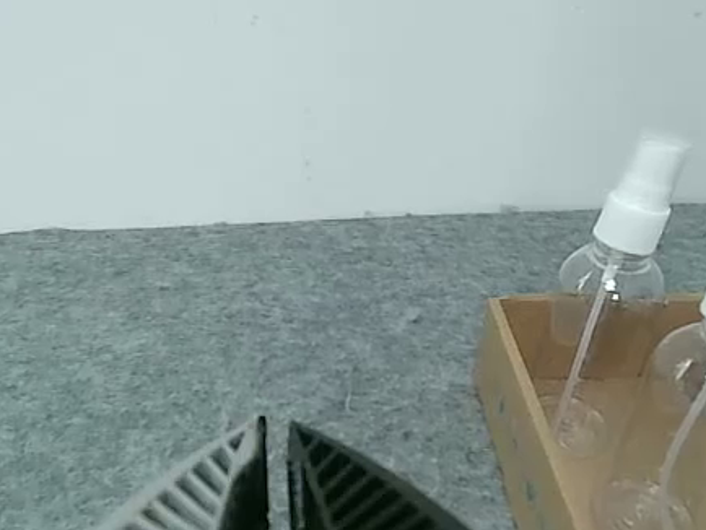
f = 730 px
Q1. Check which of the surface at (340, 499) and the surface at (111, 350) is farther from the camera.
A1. The surface at (111, 350).

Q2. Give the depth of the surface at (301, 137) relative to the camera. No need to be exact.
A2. 530mm.

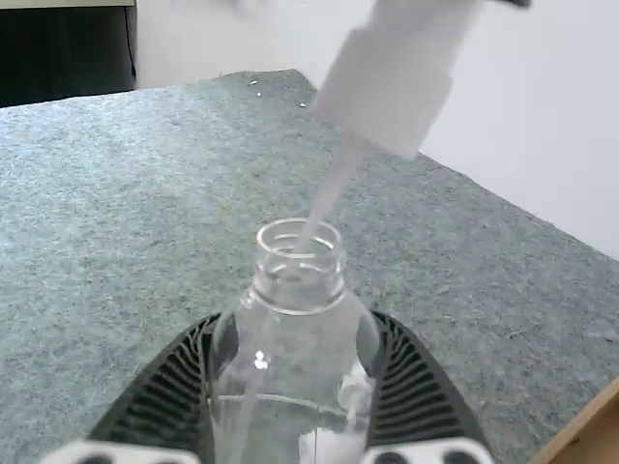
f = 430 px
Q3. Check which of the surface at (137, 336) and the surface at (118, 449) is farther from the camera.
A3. The surface at (137, 336).

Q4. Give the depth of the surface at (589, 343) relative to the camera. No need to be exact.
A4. 311mm.

